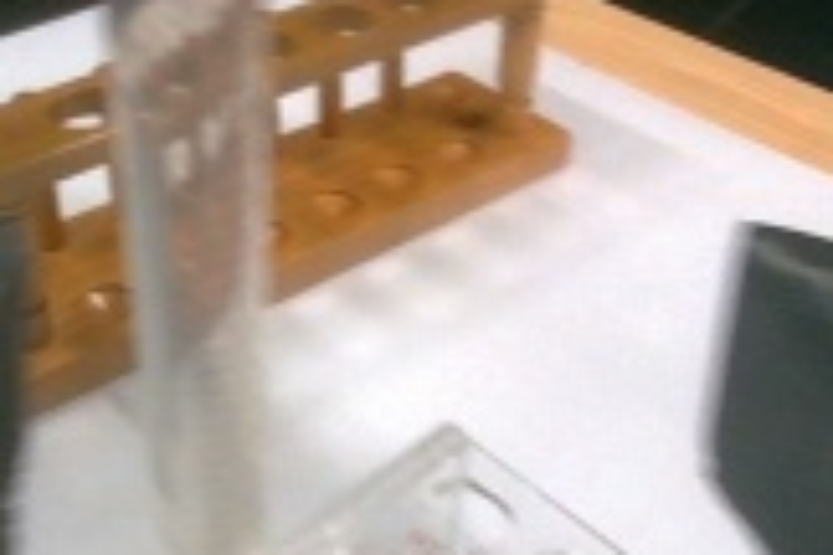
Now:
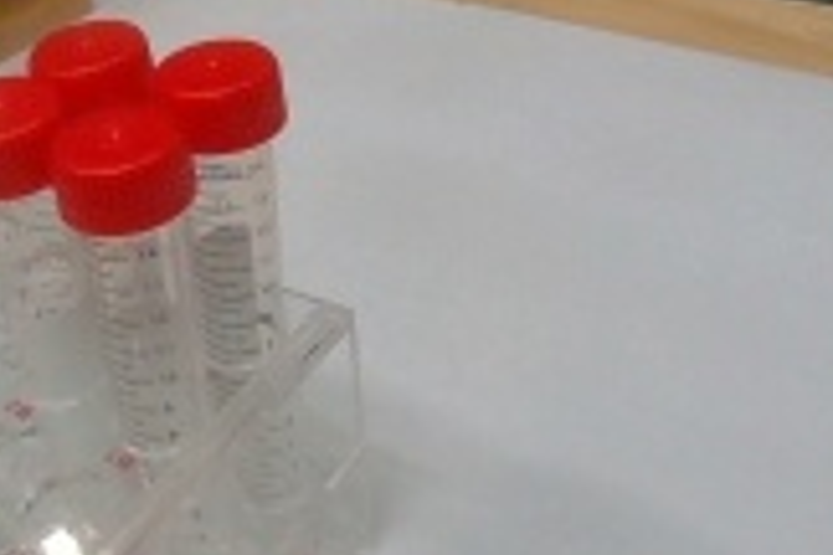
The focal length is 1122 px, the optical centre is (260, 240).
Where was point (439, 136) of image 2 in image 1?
out of view
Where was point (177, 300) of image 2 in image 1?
out of view
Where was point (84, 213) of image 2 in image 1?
out of view
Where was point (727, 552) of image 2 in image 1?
out of view
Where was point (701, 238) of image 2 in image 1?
out of view
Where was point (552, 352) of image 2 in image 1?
out of view
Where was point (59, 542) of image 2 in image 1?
out of view
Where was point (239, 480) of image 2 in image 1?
out of view
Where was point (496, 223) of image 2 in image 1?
out of view
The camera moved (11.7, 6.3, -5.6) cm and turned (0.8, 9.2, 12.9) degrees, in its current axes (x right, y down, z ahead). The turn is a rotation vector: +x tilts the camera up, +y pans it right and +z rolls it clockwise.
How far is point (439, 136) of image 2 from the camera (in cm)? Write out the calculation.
Match in image 1: out of view, so can't triangulate
Depth by eye: about 38.8 cm
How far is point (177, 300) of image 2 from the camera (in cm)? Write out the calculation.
Match in image 1: out of view, so can't triangulate
Depth by eye: about 17.9 cm
